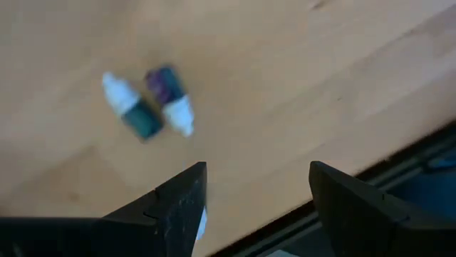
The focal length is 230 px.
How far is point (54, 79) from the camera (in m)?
0.16
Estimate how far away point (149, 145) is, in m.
0.19
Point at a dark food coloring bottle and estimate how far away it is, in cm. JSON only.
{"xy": [130, 108], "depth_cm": 16.0}
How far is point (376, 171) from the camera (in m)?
0.23
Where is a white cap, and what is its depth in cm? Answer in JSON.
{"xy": [122, 96], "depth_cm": 16.0}
